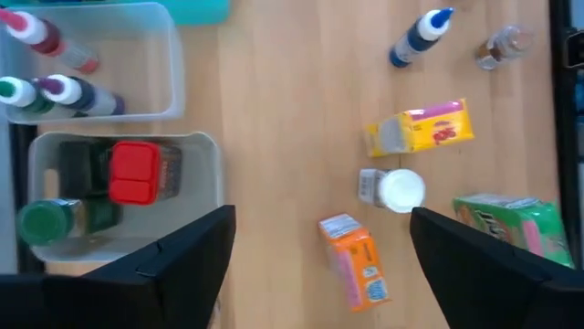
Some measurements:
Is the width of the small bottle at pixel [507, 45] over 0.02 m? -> Yes
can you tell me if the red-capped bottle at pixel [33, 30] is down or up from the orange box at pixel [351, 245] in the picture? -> up
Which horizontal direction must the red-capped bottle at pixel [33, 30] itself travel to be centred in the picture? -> right
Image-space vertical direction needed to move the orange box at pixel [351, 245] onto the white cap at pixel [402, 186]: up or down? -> up
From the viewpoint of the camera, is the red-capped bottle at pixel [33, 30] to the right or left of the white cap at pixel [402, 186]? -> left
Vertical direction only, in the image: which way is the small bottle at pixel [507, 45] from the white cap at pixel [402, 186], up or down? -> up
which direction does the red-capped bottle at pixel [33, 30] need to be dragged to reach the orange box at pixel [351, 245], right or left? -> right
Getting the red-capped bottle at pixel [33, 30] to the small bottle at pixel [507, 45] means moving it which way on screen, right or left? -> right
